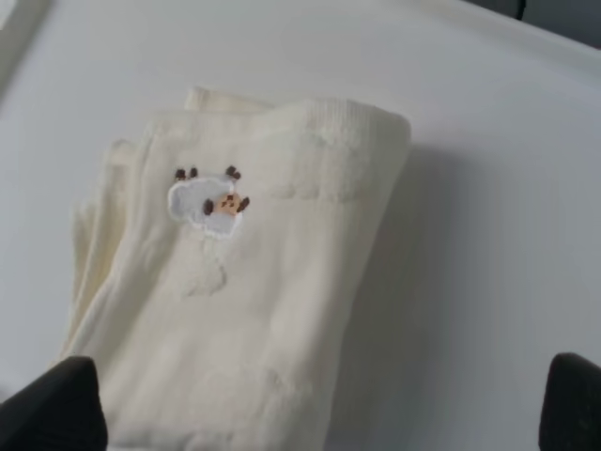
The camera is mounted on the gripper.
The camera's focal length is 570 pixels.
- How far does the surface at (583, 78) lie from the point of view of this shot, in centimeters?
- It's about 28.0 centimeters away.
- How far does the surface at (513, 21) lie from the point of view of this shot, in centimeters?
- It's about 28.5 centimeters away.
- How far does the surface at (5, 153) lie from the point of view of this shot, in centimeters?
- It's about 30.9 centimeters away.
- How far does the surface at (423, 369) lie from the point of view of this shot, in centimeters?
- It's about 25.6 centimeters away.
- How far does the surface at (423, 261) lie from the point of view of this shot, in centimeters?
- It's about 26.4 centimeters away.
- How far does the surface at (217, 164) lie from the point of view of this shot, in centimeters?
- It's about 23.3 centimeters away.
